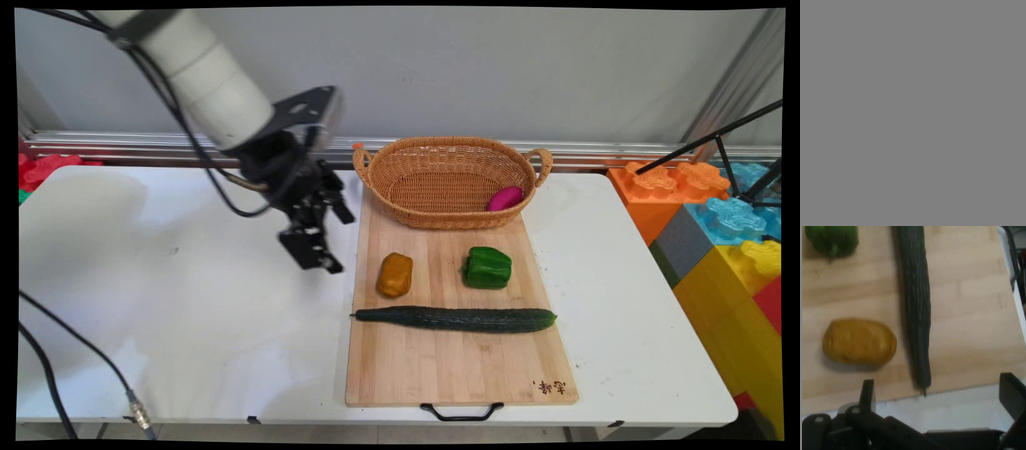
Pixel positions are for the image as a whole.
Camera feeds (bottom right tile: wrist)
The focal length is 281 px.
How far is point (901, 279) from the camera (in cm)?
39.4
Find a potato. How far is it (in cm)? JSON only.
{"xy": [859, 342], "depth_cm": 34.1}
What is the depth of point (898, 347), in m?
0.380
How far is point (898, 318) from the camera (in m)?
0.387
